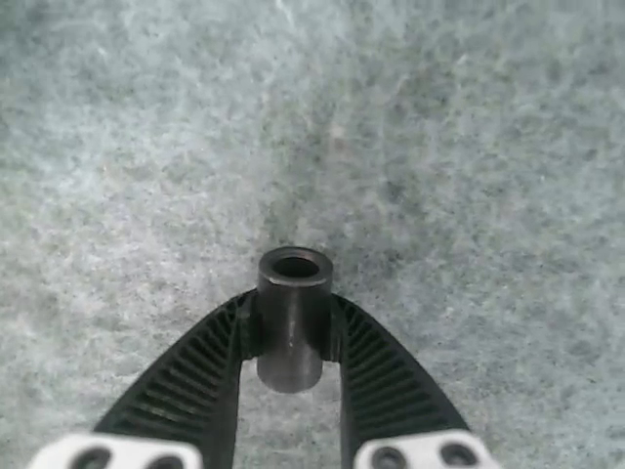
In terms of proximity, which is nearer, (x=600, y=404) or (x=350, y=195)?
(x=350, y=195)

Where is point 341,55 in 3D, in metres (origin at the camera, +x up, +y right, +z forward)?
(0.048, 0.005, 0.117)

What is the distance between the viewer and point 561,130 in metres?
0.121

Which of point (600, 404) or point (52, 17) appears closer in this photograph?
point (52, 17)

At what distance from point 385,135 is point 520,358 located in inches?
3.29

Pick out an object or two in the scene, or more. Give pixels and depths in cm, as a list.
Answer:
- dark sleeve (294,294): 10.6 cm

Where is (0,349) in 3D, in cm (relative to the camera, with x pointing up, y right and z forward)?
(-3.7, -10.5, 14.3)

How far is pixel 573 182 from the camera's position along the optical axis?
0.125 metres

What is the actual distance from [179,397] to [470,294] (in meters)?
0.089

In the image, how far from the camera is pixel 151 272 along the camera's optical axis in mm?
135

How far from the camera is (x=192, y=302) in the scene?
13.8 centimetres

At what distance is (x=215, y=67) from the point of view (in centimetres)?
11.8

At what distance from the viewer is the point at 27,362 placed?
5.69 inches

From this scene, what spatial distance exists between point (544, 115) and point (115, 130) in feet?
0.387

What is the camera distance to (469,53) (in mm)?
116

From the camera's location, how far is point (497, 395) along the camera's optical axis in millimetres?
146

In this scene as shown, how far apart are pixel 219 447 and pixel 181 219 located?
0.069 meters
